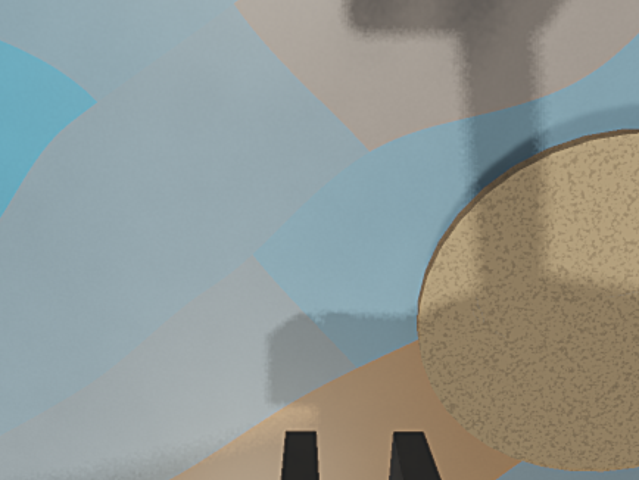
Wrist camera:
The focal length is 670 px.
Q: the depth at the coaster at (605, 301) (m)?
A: About 0.170 meters.
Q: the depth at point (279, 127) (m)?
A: About 0.157 meters.
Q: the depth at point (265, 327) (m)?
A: About 0.180 meters.
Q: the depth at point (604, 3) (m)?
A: About 0.144 meters.
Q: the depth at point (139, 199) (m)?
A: About 0.166 meters.
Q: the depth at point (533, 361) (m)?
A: About 0.178 meters.
